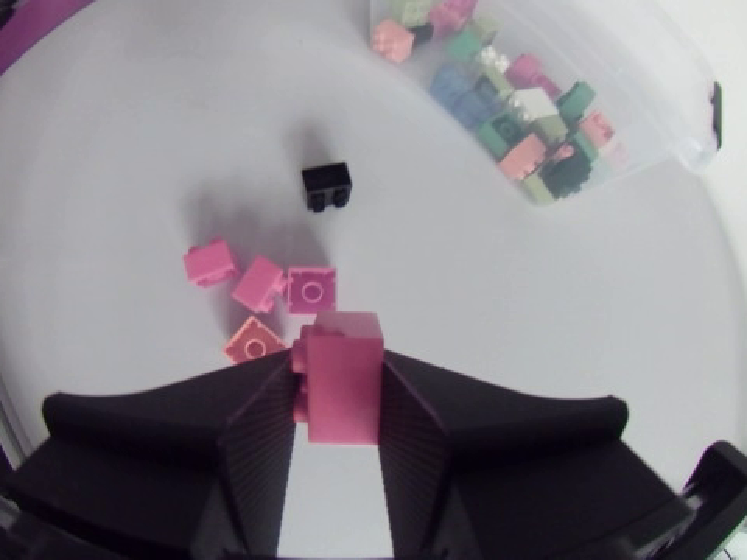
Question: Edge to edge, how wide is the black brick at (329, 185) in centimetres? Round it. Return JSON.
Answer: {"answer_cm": 3}

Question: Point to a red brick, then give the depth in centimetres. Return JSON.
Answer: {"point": [341, 381], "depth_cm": 9}

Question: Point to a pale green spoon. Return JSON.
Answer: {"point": null}

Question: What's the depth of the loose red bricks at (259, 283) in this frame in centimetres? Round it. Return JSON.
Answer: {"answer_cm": 22}

